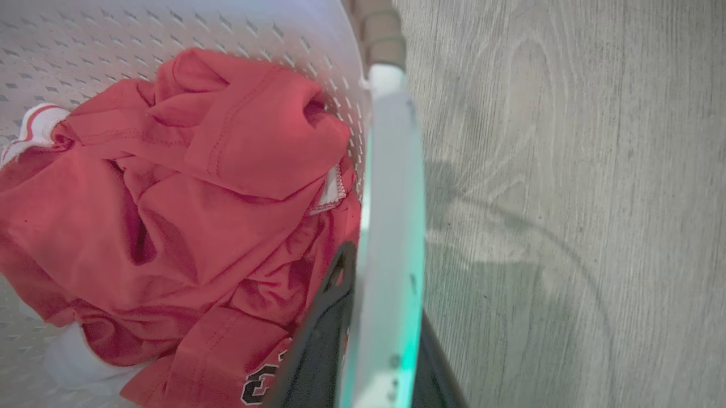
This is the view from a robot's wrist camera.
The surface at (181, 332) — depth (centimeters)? 16.1 cm
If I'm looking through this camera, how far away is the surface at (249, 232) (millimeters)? 143 mm
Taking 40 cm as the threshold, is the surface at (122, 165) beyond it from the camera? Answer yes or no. no
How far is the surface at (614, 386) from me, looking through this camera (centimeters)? 19.0 cm
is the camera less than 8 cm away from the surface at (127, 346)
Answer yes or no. no
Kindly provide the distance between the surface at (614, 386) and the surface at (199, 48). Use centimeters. 34.5 cm
